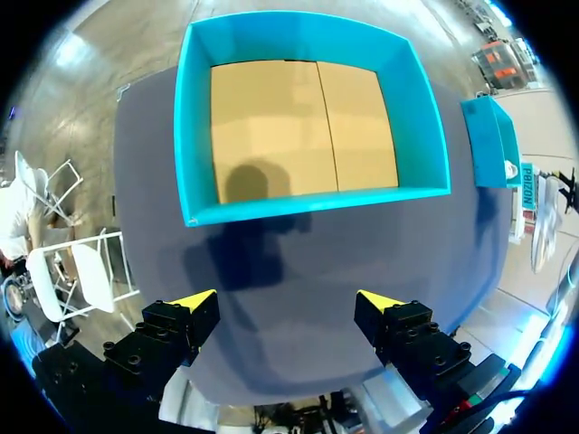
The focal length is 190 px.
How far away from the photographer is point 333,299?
14.78 inches

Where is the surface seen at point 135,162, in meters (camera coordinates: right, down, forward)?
(-0.301, -0.117, 0.275)

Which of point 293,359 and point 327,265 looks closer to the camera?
point 327,265

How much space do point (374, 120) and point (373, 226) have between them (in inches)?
8.68

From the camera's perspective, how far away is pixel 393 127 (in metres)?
0.32

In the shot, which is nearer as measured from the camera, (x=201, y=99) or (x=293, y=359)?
(x=201, y=99)

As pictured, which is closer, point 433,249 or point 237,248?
point 237,248

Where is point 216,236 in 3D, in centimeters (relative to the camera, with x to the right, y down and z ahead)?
(-12.6, 2.6, 32.2)

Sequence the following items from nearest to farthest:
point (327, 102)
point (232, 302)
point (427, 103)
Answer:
point (427, 103), point (327, 102), point (232, 302)

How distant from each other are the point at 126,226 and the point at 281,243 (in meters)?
0.33

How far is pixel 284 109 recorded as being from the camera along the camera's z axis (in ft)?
0.98

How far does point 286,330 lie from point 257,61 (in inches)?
22.23

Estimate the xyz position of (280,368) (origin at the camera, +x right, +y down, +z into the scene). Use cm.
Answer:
(-2.1, 38.6, 39.4)

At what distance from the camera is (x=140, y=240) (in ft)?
0.98

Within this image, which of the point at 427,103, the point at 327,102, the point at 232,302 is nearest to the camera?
the point at 427,103

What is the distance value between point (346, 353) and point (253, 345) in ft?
0.83

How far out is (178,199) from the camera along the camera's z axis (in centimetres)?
30.2

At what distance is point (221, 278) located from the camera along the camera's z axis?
0.34 meters

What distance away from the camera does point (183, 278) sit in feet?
1.06

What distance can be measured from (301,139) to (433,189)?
0.23m

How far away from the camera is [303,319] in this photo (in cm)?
37.4

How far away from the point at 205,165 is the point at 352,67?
36.5 cm

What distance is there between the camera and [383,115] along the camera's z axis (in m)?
0.33
